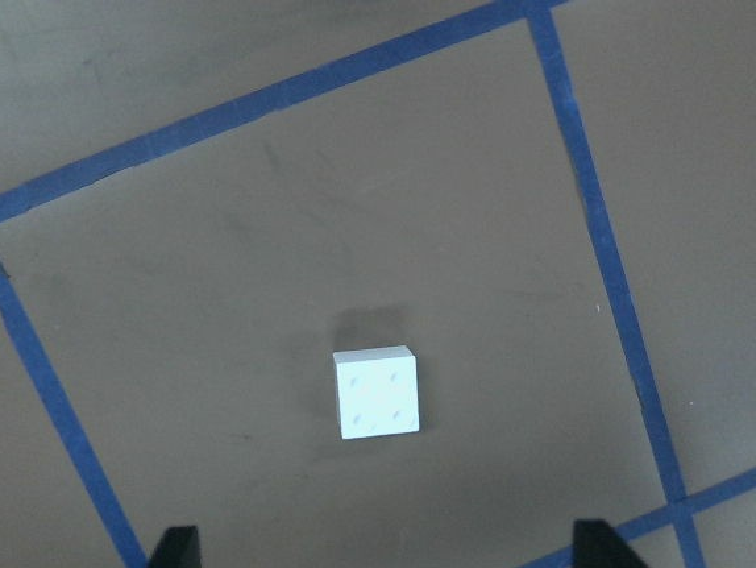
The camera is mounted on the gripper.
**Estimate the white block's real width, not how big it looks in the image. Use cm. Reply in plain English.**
Something like 3.1 centimeters.

